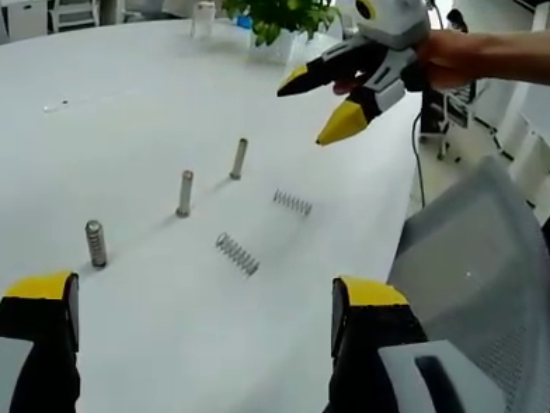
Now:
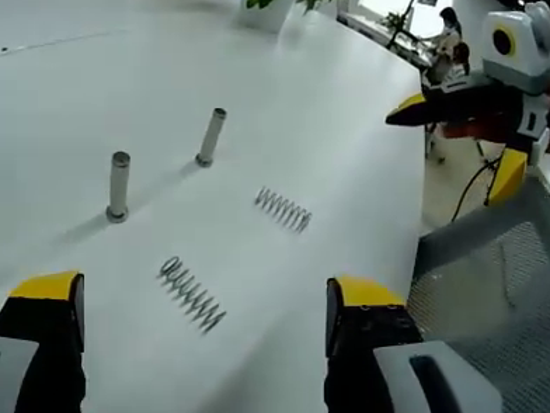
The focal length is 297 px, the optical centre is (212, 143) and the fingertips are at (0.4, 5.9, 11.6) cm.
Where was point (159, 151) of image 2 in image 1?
[203, 170]
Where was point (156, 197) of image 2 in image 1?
[204, 203]
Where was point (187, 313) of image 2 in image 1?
[236, 267]
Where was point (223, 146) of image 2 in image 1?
[247, 165]
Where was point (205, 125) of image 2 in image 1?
[234, 151]
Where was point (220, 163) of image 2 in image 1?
[246, 177]
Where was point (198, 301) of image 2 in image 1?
[241, 258]
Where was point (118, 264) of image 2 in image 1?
[188, 243]
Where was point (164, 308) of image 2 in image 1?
[221, 267]
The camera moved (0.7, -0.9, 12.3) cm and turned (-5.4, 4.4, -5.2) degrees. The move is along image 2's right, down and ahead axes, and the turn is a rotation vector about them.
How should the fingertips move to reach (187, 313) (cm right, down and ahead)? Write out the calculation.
In image 1: (236, 267)
Lens distortion: too large to triangulate
Depth ≈ 16.5 cm
Right of the camera ≈ -1.6 cm
Down from the camera ≈ 10.7 cm
Offset = (right, down, depth) − fingertips = (-1.6, 10.7, 16.5) − (0.4, 5.9, 11.6) = (-2.0, 4.8, 4.9) cm
Would closing now pinch that exact spot? no
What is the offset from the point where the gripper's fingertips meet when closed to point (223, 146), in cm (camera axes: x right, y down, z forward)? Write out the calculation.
In image 1: (247, 165)
Lens distortion: small
Corrected for the turn = (247, 165) rotated by (5.4, -4.4, 5.2) degrees = (223, 139)
Disparity in y = 139 − 146 = -7 px, too small to triangulate
Depth ≈ 31.4 cm
Right of the camera = (x − centre x) × depth / focal length = (223 − 212) × 31.4 / 297 = 1.2 cm
Down from the camera = (y − centre y) × depth / focal length = (146 − 143) × 31.4 / 297 = 0.3 cm
Offset = (right, down, depth) − fingertips = (1.2, 0.3, 31.4) − (0.4, 5.9, 11.6) = (0.8, -5.6, 19.8) cm
Would closing now pinch that exact spot? no
